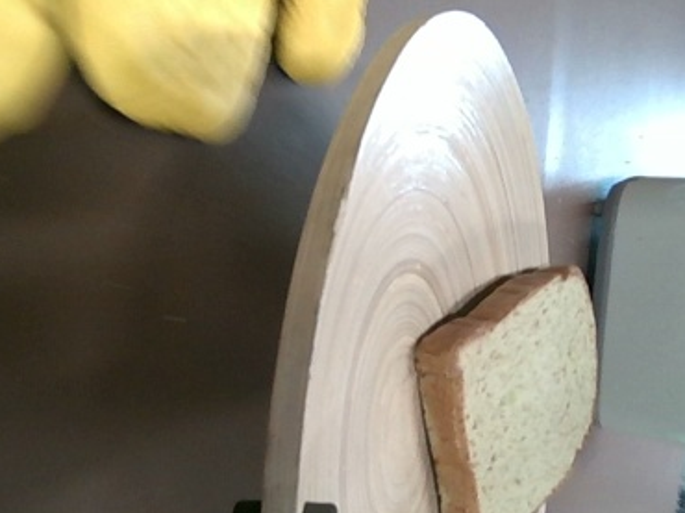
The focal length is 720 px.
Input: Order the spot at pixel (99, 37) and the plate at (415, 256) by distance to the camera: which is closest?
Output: spot at pixel (99, 37)
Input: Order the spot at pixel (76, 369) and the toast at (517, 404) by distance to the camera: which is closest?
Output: spot at pixel (76, 369)
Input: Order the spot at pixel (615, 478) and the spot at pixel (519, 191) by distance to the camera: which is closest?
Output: spot at pixel (519, 191)
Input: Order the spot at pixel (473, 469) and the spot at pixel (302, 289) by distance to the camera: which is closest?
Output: spot at pixel (302, 289)
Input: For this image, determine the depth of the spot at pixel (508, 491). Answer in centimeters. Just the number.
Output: 31
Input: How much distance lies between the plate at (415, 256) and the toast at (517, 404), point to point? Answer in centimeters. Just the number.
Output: 10
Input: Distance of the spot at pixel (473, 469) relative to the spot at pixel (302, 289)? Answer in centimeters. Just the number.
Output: 16
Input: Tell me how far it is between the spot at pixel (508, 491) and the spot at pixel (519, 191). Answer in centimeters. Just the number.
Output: 13
